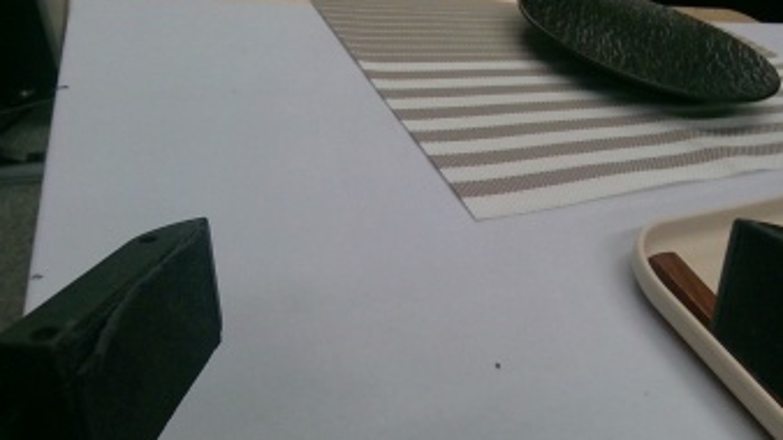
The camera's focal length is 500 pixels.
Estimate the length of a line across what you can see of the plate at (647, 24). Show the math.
Actual span: about 20.3 cm
Edges: (517, 1), (776, 88)
Apparent span = sqrt((776 - 517)^2 + (88 - 1)^2) = 273 px
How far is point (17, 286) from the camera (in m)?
0.879
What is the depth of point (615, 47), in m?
0.400
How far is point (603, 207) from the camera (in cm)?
25.1
